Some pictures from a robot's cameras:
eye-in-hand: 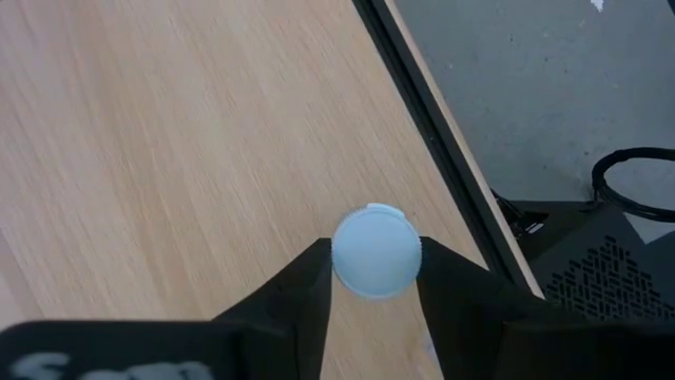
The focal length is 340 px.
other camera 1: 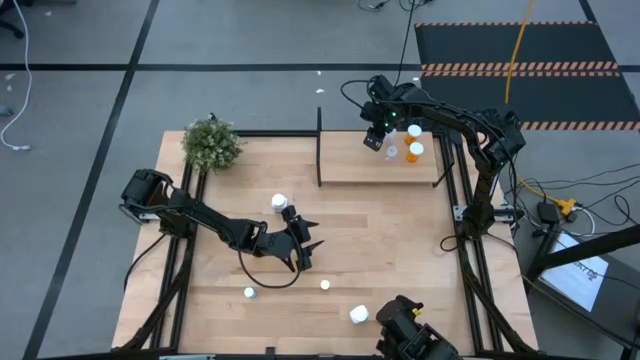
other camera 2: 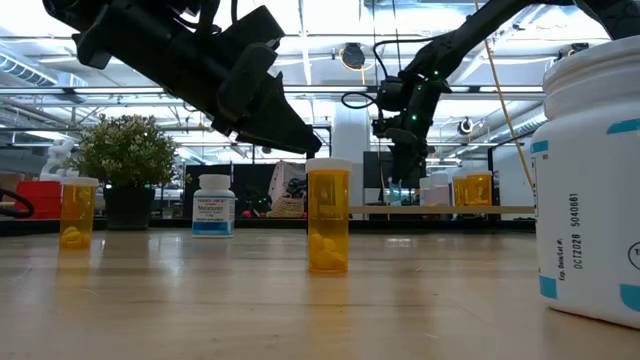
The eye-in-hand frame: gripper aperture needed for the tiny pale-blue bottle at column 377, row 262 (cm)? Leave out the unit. 2.5
